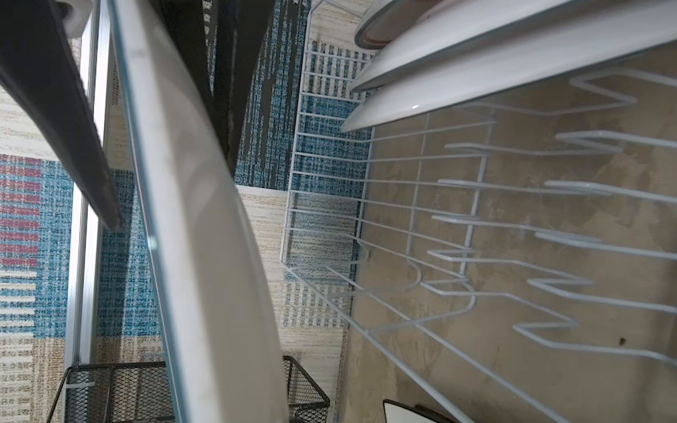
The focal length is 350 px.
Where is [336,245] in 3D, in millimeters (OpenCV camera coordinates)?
(-8, 52, 564)

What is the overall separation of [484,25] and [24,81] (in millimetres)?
150

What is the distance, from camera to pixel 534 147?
31.9 cm

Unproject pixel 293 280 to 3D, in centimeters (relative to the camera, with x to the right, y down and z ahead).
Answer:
(-7.6, 10.2, 54.0)

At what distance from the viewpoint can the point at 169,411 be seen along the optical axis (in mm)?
456

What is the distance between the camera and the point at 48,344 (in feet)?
1.275

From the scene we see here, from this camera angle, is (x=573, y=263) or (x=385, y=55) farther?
(x=573, y=263)

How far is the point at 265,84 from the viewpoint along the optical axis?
0.511m

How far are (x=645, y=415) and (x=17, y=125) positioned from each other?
616 mm

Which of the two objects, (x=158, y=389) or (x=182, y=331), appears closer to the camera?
(x=182, y=331)

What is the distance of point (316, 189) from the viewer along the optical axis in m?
0.546

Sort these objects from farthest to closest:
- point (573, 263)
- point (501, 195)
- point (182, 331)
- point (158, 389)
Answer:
point (158, 389)
point (501, 195)
point (573, 263)
point (182, 331)

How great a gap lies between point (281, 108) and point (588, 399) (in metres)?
0.448

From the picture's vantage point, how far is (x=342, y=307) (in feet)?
1.876

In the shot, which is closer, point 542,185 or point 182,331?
point 182,331

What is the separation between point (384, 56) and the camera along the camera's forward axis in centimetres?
19.0

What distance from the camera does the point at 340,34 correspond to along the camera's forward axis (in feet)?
1.818

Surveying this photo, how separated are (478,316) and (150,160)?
1.112 feet

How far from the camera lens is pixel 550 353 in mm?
284

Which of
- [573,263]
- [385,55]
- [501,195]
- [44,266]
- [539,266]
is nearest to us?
[385,55]

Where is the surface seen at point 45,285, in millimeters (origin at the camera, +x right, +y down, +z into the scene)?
(-375, 87, 386)

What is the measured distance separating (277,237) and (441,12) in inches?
15.85
